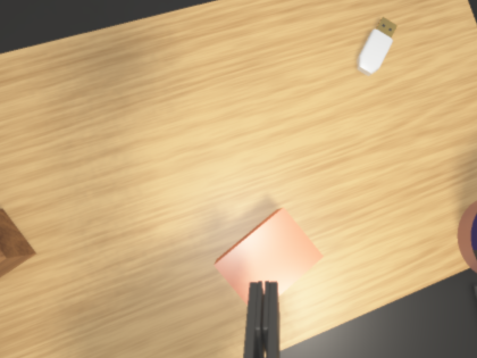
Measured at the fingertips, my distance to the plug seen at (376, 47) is 0.187 meters.
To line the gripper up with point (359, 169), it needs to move 0.057 meters to the right.
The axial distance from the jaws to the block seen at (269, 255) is 0.053 meters.
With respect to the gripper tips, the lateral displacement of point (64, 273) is 0.120 meters to the left.
